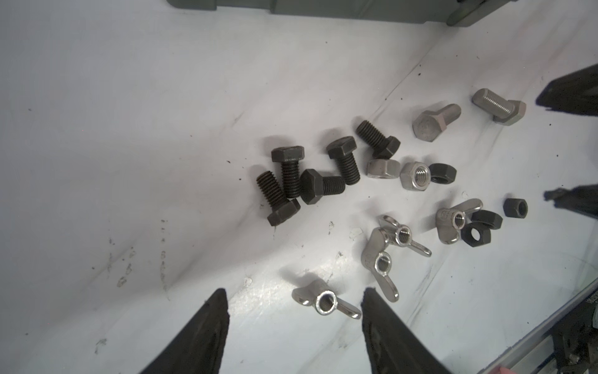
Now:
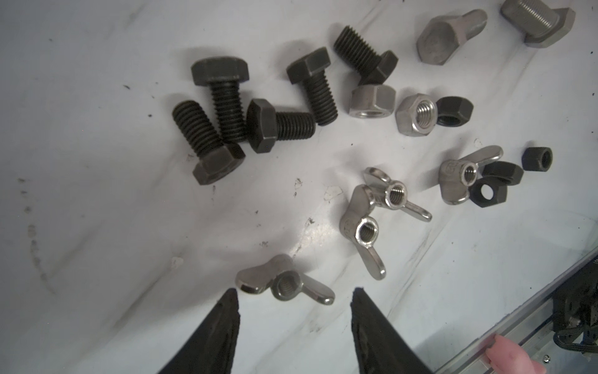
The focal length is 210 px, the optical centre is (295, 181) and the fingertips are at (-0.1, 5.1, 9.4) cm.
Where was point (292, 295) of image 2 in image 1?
[330, 311]
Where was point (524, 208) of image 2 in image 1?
[511, 249]
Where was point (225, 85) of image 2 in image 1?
[291, 162]
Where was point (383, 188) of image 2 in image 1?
[394, 230]
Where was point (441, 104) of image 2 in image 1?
[433, 168]
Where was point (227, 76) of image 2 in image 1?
[295, 158]
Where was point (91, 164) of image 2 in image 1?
[202, 210]
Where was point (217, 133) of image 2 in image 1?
[282, 191]
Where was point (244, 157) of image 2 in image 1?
[300, 208]
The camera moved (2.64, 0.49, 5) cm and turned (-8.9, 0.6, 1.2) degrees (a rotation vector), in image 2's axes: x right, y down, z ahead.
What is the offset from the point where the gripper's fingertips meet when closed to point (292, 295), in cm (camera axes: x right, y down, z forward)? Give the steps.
Match in image 1: (330, 311)
Lens distortion: small
With the camera's turn undone = (330, 311) rotated by (8.9, -0.6, -1.2) degrees = (327, 269)
Parallax in x = 327 - 292 = 35 px
Pixels from centre = 327 - 295 = 32 px
Depth = (focal length * move right - pixels from centre * move ahead) / parallax = (210 * 2.64 - 32 * 5) / 35 = (554.4 - 160) / 35 = 394.4 / 35 = 11.3 cm
Right of the camera: about -0.2 cm
Down from the camera: about 5.7 cm
Offset = (right, down, depth) - fingertips = (-0.2, 5.7, 11.3) - (-0.1, 5.1, 9.4) = (-0.1, 0.6, 1.9) cm
Between the fingers? maybe
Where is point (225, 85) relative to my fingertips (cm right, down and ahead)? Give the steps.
Match in image 1: (291, 162)
Lens distortion: small
With the camera's turn undone = (291, 162) rotated by (8.9, -0.6, -1.2) degrees = (288, 128)
Parallax in x = 288 - 225 = 63 px
Pixels from centre = 288 - 295 = -7 px
Depth = (focal length * move right - pixels from centre * move ahead) / parallax = (210 * 2.64 - (-7) * 5) / 63 = (554.4 - (-35)) / 63 = 589.4 / 63 = 9.4 cm
Right of the camera: about -3.2 cm
Down from the camera: about -4.0 cm
Offset = (right, down, depth) - fingertips = (-3.2, -4.0, 9.4) - (-0.1, 5.1, 9.4) = (-3.1, -9.1, 0.0) cm
Between the fingers? no
